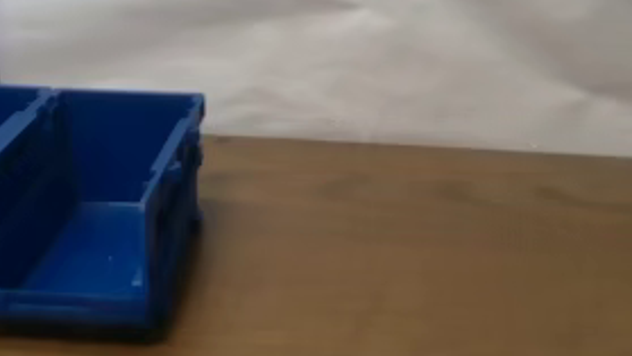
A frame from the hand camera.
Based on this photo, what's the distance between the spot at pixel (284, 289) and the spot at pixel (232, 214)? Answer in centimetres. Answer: about 9.6 cm
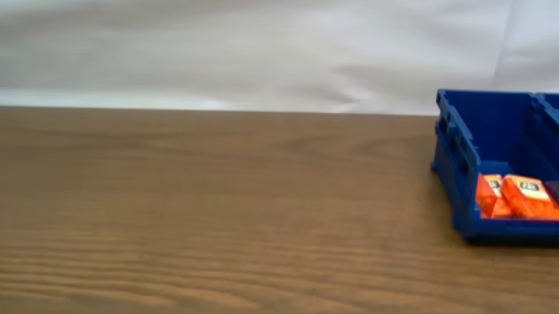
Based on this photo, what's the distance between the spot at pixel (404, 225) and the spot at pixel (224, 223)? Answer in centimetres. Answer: about 15.9 cm
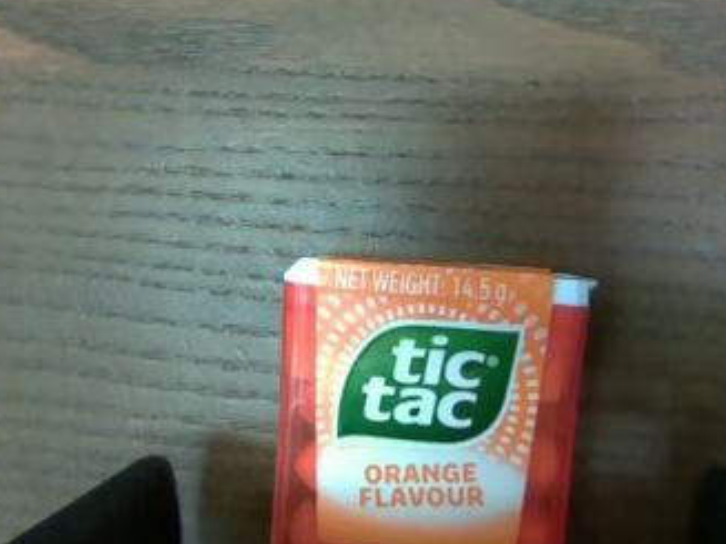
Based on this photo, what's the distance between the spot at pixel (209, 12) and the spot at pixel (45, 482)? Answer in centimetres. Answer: about 7.5 cm
